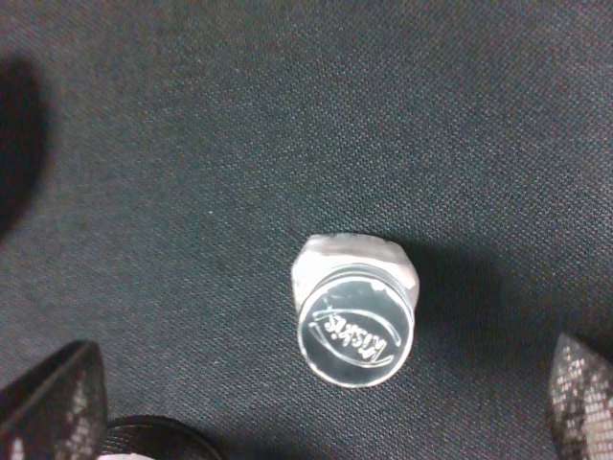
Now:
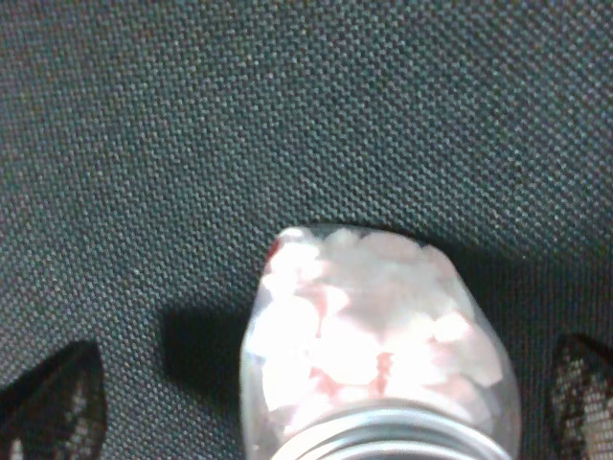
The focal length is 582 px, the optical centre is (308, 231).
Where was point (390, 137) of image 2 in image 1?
[365, 184]
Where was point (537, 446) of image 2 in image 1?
[473, 370]
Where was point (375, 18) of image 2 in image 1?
[352, 124]
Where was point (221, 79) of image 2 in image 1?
[273, 159]
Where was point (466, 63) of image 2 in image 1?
[402, 143]
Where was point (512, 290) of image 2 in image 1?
[444, 269]
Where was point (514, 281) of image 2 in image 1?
[445, 263]
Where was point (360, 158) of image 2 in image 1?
[350, 197]
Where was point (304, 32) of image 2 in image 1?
[315, 133]
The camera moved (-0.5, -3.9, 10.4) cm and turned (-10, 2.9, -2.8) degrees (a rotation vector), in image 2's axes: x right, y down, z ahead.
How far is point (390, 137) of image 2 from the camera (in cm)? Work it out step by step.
Match in image 1: (365, 184)
Lens distortion: small
With the camera's turn undone = (365, 184) rotated by (10, -2.9, 2.8) degrees = (341, 82)
Shift in y = 82 - 137 = -55 px
Pixels from centre = 82 - 231 = -149 px
Depth = (focal length * move down - pixels from centre * move ahead) / shift = (582 * (-3.9) - (-149) * 10.4) / (-55) = (-2269.8 - (-1549.6)) / (-55) = -720.2 / (-55) = 13.1 cm
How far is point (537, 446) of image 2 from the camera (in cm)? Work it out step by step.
Match in image 1: (473, 370)
Lens distortion: small
With the camera's turn undone = (473, 370) rotated by (10, -2.9, 2.8) degrees = (433, 272)
Shift in y = 272 - 446 = -174 px
Pixels from centre = 272 - 231 = 41 px
Depth = (focal length * move down - pixels from centre * move ahead) / shift = (582 * (-3.9) - 41 * 10.4) / (-174) = (-2269.8 - 426.4) / (-174) = -2696.2 / (-174) = 15.5 cm
